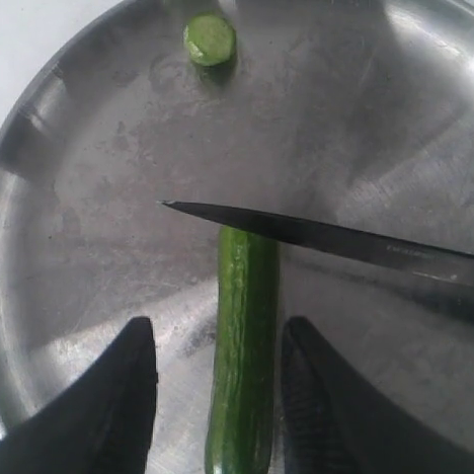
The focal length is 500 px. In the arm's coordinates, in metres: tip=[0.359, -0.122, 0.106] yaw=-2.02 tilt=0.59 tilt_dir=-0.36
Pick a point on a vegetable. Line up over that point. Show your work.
Vegetable: pixel (239, 435)
Going straight down, the gripper lands at: (227, 348)
Gap right in the image ≈ 0.005 m
Gap up in the image ≈ -0.028 m
Image right, in the arm's axes = (cos(yaw), sin(yaw)) = (cos(-2.02), sin(-2.02)) = (-0.434, -0.901)
Image up, in the arm's axes = (-sin(yaw), cos(yaw)) = (0.901, -0.434)
Move = gap right × image right + gap up × image up = 0.005 × (-0.434, -0.901) + (-0.028) × (0.901, -0.434) = (-0.027, 0.008) m
New position = tip + move = (0.359, -0.122) + (-0.027, 0.008) = (0.332, -0.114) m
Length of the move = √((-0.027)² + 0.008²) = 0.028 m
Lined up before the move (within 0.02 m)? 0.028 ≥ 0.02, so no
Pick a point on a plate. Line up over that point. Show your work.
Plate: pixel (370, 115)
Going straight down, the gripper lands at: (227, 348)
Gap right in the image ≈ 0.063 m
Gap up in the image ≈ 0.097 m
Image right, in the arm's axes = (cos(yaw), sin(yaw)) = (cos(-2.02), sin(-2.02)) = (-0.434, -0.901)
Image up, in the arm's axes = (-sin(yaw), cos(yaw)) = (0.901, -0.434)
Move = gap right × image right + gap up × image up = 0.063 × (-0.434, -0.901) + 0.097 × (0.901, -0.434) = (0.060, -0.099) m
New position = tip + move = (0.359, -0.122) + (0.060, -0.099) = (0.419, -0.221) m
Length of the move = √(0.060² + (-0.099)²) = 0.116 m
Lined up before the move (within 0.02 m)? 0.116 ≥ 0.02, so no
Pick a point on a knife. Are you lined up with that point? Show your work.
Knife: pixel (453, 265)
Going straight down, the gripper lands at: (227, 348)
Gap right in the image ≈ 0.081 m
Gap up in the image ≈ 0.029 m
Image right, in the arm's axes = (cos(yaw), sin(yaw)) = (cos(-2.02), sin(-2.02)) = (-0.434, -0.901)
Image up, in the arm's axes = (-sin(yaw), cos(yaw)) = (0.901, -0.434)
Move = gap right × image right + gap up × image up = 0.081 × (-0.434, -0.901) + 0.029 × (0.901, -0.434) = (-0.009, -0.086) m
New position = tip + move = (0.359, -0.122) + (-0.009, -0.086) = (0.350, -0.208) m
Length of the move = √((-0.009)² + (-0.086)²) = 0.086 m
Lined up (within 0.02 m)? 0.086 ≥ 0.02, so no
